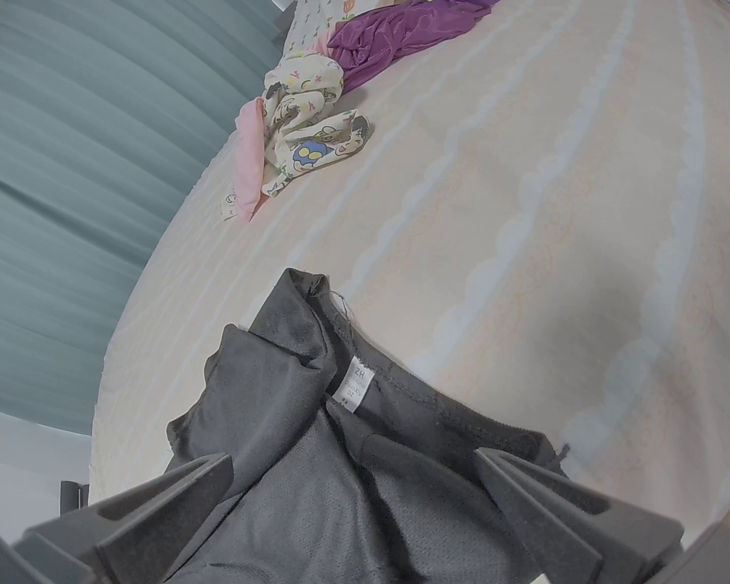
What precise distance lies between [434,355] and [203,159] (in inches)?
62.78

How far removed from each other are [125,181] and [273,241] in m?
1.46

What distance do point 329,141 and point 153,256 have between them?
3.374 feet

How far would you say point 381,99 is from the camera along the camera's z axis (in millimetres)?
289

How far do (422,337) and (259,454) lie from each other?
125 millimetres

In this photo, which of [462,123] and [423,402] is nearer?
[423,402]

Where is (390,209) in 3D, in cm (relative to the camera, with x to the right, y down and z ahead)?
(1.9, -6.0, 19.0)

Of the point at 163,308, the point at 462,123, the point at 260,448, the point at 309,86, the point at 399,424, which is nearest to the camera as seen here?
the point at 399,424

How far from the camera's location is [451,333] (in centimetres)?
12.6

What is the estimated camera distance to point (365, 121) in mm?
243

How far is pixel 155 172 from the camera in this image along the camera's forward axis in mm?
1088

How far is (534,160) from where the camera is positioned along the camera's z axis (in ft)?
0.45

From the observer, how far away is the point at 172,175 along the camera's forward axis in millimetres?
1146

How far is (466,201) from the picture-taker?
155mm

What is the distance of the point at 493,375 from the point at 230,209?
0.42 m

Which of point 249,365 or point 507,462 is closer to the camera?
point 507,462

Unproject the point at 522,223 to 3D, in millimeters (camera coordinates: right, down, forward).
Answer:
(82, -37, 127)

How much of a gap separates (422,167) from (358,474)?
20.3cm

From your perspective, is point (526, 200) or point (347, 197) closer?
point (526, 200)

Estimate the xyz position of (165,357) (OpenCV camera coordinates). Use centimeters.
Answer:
(-30.9, 9.5, 33.4)

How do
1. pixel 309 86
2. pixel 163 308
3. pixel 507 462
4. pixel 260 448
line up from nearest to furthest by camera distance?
1. pixel 507 462
2. pixel 260 448
3. pixel 309 86
4. pixel 163 308

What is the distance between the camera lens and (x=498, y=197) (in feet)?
0.47

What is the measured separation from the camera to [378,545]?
0.263ft
